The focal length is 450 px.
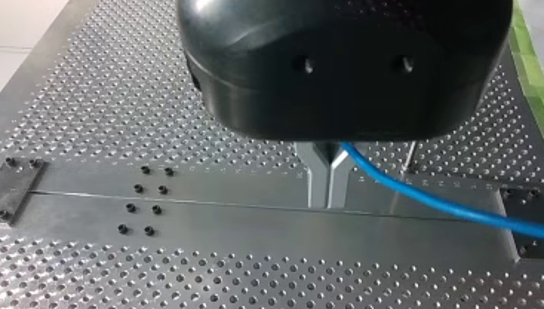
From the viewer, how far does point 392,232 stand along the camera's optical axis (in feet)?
1.689

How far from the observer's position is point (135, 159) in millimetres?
599

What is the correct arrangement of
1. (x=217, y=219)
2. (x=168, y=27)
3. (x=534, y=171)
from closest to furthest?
(x=217, y=219) < (x=534, y=171) < (x=168, y=27)

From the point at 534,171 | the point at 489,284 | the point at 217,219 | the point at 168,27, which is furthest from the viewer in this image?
the point at 168,27

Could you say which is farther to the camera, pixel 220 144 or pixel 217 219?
pixel 220 144

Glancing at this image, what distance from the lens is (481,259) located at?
0.489 metres

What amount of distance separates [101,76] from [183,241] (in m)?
0.342

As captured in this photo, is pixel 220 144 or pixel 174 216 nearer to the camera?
pixel 174 216

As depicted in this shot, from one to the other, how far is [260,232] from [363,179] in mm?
154

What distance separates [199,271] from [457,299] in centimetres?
27.5

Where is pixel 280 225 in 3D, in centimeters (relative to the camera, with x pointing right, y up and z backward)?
(1.0, -8.3, -52.4)

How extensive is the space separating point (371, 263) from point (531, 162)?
10.87 inches

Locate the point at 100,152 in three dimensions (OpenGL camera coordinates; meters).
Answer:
(-0.226, 0.002, -0.608)

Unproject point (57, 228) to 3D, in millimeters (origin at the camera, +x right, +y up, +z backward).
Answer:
(-246, -84, -527)

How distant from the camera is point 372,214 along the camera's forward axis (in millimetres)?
533

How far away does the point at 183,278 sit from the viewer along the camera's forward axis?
484mm

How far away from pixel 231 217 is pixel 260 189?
0.176ft

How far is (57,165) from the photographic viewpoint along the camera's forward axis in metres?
0.594

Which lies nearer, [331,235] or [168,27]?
[331,235]

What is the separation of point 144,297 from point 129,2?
0.604 meters

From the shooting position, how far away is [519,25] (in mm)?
809

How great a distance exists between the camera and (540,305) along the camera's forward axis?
17.72 inches

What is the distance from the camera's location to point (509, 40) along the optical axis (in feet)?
2.551
